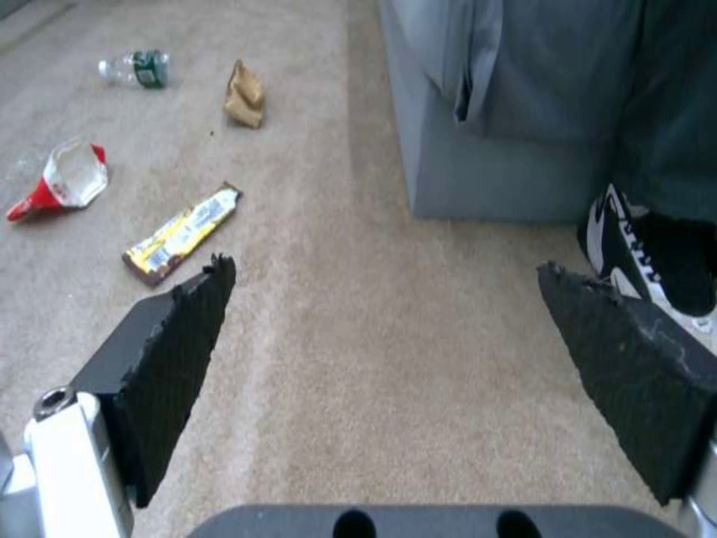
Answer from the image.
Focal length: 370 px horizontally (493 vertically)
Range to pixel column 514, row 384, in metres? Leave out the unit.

0.454

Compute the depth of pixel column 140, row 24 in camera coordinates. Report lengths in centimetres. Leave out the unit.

119.3

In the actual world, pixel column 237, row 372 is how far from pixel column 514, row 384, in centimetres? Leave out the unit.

34.6

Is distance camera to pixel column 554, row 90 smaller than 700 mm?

yes

